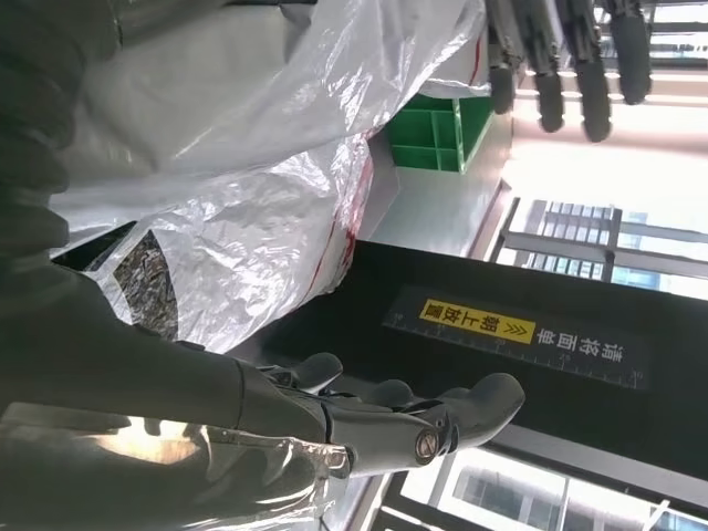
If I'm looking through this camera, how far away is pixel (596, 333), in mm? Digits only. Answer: 343
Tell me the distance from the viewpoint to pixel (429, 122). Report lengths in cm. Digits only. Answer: 53.5
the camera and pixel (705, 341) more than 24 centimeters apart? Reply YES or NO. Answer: YES
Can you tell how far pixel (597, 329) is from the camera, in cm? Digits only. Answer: 34.6
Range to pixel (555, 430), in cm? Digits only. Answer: 30.5
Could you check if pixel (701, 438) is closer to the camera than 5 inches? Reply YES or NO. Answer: NO
